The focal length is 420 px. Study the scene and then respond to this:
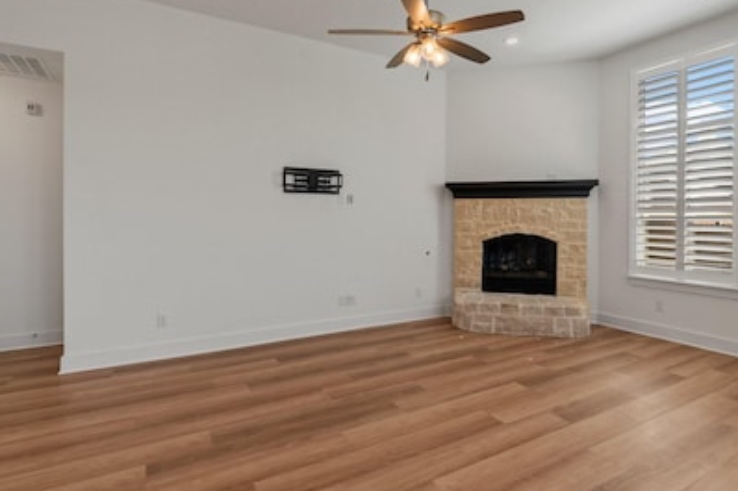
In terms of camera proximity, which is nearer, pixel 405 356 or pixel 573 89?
pixel 405 356

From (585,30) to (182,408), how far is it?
494 centimetres

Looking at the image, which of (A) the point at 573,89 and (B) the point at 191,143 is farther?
(A) the point at 573,89

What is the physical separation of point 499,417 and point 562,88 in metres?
4.16

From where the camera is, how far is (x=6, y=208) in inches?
175

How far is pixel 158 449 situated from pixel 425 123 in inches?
170

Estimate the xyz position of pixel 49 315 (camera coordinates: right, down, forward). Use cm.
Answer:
(-314, 68, 464)

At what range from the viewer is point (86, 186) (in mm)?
3846

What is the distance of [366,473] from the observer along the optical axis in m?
2.22

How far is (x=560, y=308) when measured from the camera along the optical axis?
443 centimetres

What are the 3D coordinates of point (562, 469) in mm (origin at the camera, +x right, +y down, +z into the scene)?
(1031, 1160, 2136)

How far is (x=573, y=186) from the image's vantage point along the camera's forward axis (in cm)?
475

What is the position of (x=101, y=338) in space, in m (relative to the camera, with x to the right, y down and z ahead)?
(-2.25, 0.78, 3.95)

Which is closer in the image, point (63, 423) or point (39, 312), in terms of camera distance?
point (63, 423)

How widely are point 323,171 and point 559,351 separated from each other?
307 centimetres

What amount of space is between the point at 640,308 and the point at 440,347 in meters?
2.41

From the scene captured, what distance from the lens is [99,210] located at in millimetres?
3893

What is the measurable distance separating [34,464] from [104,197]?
2177 millimetres

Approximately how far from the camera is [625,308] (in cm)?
464

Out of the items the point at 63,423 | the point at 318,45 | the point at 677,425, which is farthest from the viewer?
the point at 318,45

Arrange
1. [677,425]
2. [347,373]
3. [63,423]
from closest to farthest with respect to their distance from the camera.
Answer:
[677,425] < [63,423] < [347,373]

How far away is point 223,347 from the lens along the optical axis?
437cm

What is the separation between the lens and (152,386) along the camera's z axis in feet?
11.5
